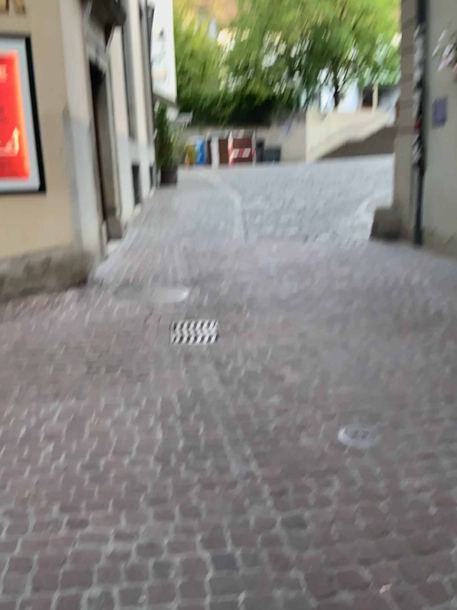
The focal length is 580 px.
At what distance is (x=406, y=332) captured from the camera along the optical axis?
4282 millimetres

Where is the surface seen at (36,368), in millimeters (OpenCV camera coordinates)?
(-1264, 414, 3813)

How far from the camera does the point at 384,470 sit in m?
2.57

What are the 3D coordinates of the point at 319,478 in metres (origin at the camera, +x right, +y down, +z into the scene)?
(0.40, 0.76, 2.53)

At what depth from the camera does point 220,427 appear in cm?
301

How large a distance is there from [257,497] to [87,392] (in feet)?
4.68

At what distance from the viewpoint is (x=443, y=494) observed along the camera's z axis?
2387mm

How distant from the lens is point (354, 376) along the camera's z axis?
141 inches

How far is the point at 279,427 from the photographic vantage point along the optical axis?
9.82 ft

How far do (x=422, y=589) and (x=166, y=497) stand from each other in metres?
1.03

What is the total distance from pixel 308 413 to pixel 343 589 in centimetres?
126

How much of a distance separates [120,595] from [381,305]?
358 cm

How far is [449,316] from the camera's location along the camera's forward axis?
15.1ft

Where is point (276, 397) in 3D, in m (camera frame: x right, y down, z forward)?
(0.28, 0.53, 3.34)

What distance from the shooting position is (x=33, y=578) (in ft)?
6.39

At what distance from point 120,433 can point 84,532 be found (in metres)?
0.79

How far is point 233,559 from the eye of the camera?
2.05 m

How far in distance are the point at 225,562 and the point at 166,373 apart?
1.79 meters
